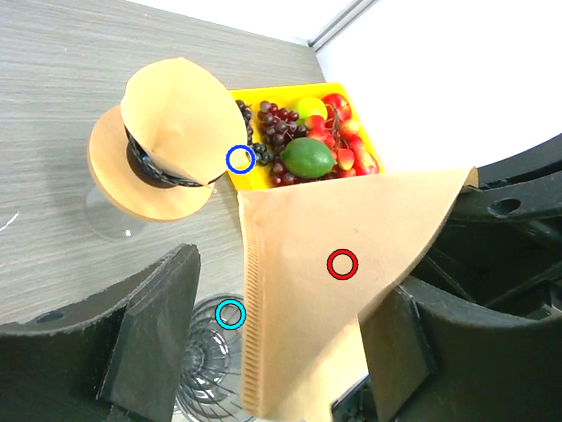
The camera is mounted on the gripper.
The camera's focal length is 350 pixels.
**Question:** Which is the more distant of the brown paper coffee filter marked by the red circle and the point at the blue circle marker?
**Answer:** The point at the blue circle marker

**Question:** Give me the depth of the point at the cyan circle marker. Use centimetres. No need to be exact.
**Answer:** Approximately 32cm

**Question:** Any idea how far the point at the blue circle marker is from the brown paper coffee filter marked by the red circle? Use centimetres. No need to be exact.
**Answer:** Approximately 18cm

